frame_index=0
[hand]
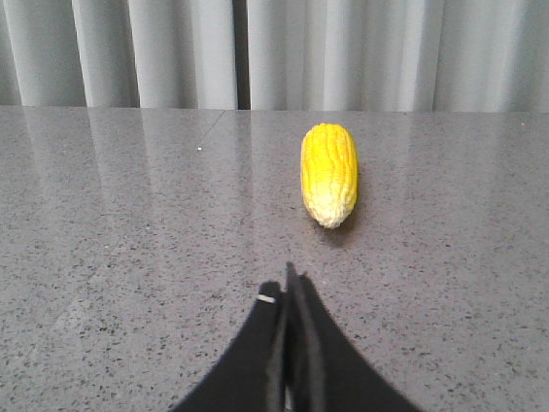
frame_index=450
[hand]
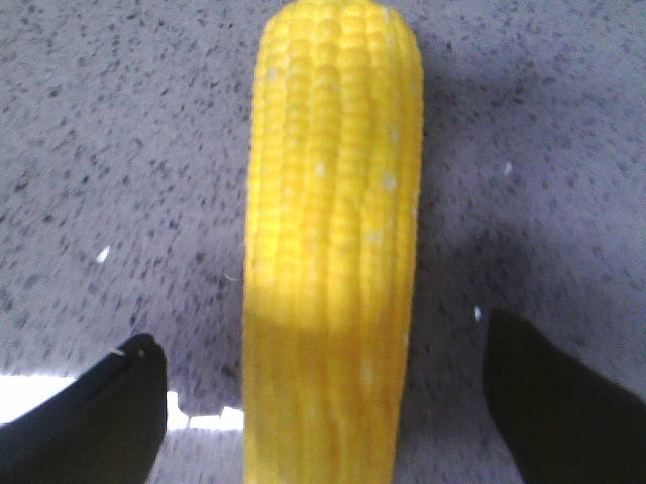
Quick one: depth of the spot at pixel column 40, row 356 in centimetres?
16.3
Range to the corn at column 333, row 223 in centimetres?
12.8
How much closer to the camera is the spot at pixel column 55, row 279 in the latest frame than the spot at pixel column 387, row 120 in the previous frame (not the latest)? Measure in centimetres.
50.6
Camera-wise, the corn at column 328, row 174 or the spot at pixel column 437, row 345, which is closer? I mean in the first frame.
spot at pixel column 437, row 345
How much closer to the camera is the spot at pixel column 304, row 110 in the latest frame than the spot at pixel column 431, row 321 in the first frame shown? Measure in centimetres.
13.7
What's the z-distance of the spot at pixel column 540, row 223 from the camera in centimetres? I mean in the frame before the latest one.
37.7
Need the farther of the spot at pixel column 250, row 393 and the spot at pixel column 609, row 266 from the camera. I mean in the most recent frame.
spot at pixel column 609, row 266
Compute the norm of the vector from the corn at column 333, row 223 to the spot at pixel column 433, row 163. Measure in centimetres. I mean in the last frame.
6.6
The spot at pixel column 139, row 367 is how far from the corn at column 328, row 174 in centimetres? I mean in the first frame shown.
19.5
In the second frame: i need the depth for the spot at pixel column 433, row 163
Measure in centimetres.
17.8
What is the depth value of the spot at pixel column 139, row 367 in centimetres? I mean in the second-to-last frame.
23.9
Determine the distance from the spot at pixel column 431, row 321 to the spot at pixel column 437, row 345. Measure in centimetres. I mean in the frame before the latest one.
2.0
